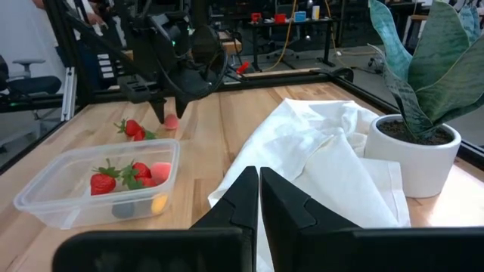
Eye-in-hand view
1. The red strawberry near [140, 166] vs the white cloth near [306, 143], which is nearer the lens?
The red strawberry
2. how far away is the container near [41, 199] from the camera in this shot
Approximately 11.4 inches
3. Please, the length of the container near [41, 199]?
Approximately 6.8 inches
